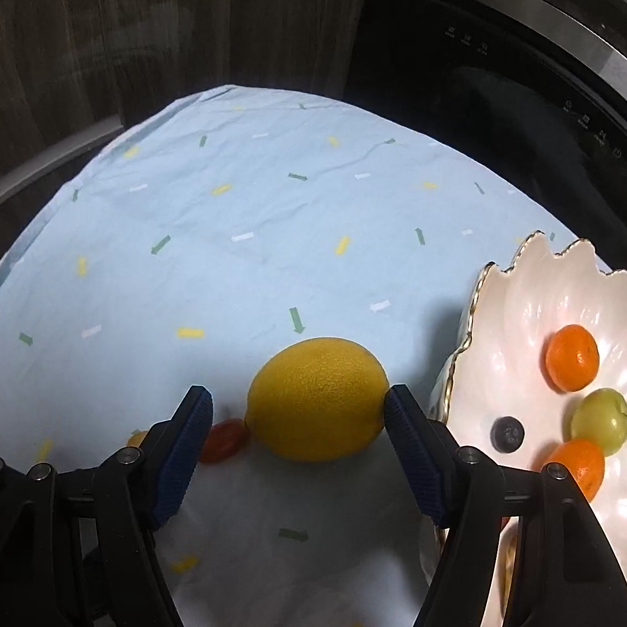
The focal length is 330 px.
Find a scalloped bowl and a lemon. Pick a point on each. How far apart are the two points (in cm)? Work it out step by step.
Scalloped bowl: pixel (492, 378), depth ≈ 16.3 cm
Lemon: pixel (317, 399), depth ≈ 11.5 cm
Difference in the image plane ≈ 10.8 cm
Depth difference = 16.3 − 11.5 = 4.8 cm
Total distance = √(difference in the image plane² + depth difference²) = √(10.8² + 4.8²) = 11.8 cm
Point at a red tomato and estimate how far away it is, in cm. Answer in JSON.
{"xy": [226, 437], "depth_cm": 13.8}
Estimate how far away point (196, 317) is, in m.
0.17
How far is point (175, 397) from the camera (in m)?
0.15
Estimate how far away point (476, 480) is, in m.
0.06
